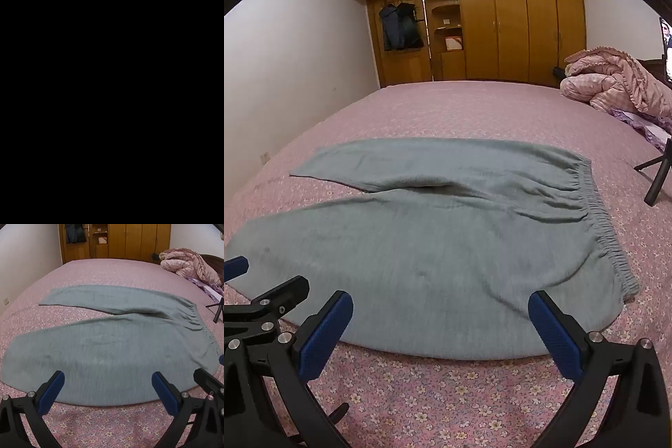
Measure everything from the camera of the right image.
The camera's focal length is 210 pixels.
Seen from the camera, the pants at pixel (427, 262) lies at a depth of 233 millimeters.
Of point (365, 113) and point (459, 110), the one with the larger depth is point (365, 113).
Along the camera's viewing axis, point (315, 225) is 282 millimeters out.
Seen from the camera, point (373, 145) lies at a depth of 453 millimeters.
